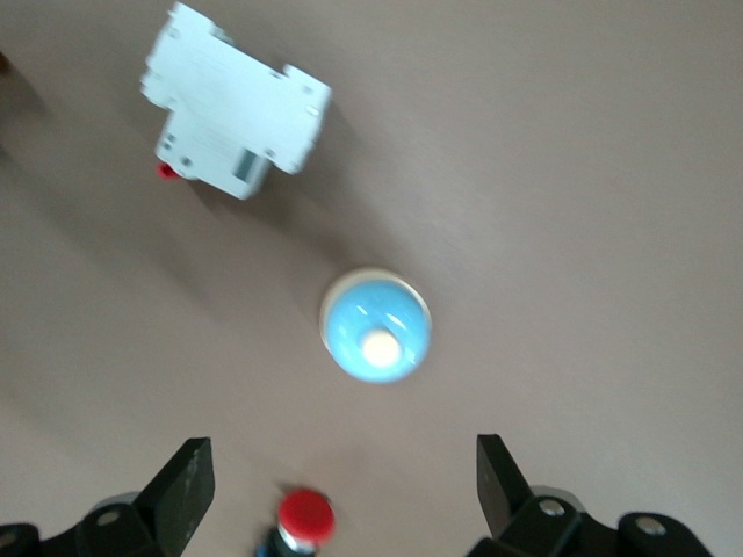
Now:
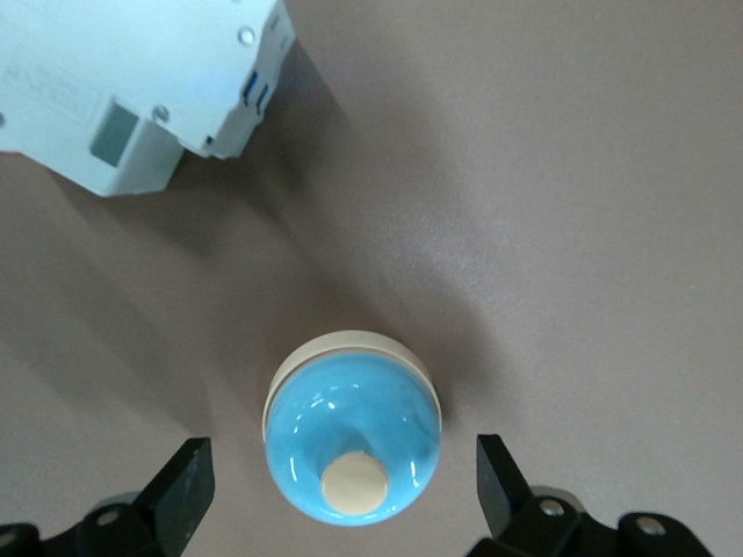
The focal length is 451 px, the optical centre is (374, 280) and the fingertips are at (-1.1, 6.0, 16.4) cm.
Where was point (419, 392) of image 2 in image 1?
[417, 306]
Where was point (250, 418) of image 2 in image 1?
[312, 327]
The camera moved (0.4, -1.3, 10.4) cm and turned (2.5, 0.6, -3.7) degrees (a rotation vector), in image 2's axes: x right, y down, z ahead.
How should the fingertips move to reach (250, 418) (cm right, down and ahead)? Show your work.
Match in image 1: (312, 327)
Lens distortion: small
With the camera's turn undone = (312, 327) rotated by (-2.5, -0.6, 3.7) degrees = (303, 343)
Parallax in y = 343 - 418 = -75 px
Pixels from centre = 343 - 280 = 63 px
Depth = (focal length · move down - pixels from centre · move ahead) / parallax = (451 · (-1.3) - 63 · 10.4) / (-75) = (-586.3 - 655.2) / (-75) = -1241.5 / (-75) = 16.6 cm
Right of the camera = (x - centre x) · depth / focal length = (250 - 374) · 16.6 / 451 = -4.6 cm
Down from the camera = (y - centre y) · depth / focal length = (418 - 280) · 16.6 / 451 = 5.1 cm
From the fingertips = (right, down, depth) - fingertips = (-4.6, 5.1, 16.6) - (-1.1, 6.0, 16.4) = (-3.5, -0.9, 0.2) cm
Would the fingertips close on that exact spot? maybe
